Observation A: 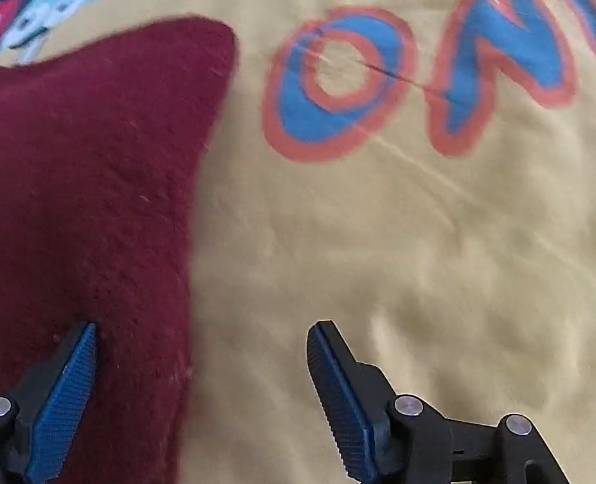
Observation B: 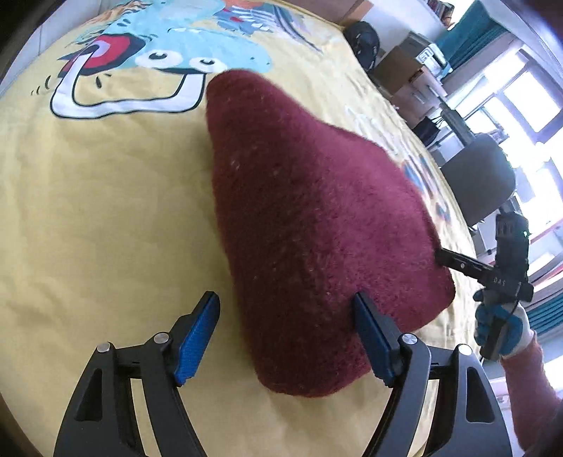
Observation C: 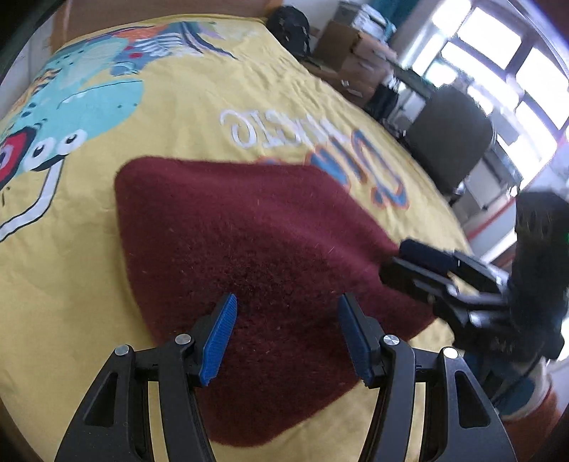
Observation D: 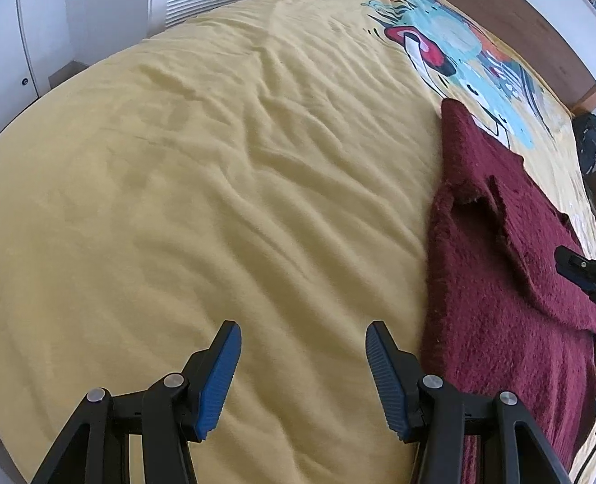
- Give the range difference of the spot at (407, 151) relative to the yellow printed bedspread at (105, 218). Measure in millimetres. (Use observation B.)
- 362 mm.
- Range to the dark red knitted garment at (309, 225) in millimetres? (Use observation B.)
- 119 mm.
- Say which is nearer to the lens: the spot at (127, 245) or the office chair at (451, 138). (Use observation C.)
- The spot at (127, 245).
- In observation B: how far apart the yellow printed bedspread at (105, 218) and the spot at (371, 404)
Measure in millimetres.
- 304 mm.
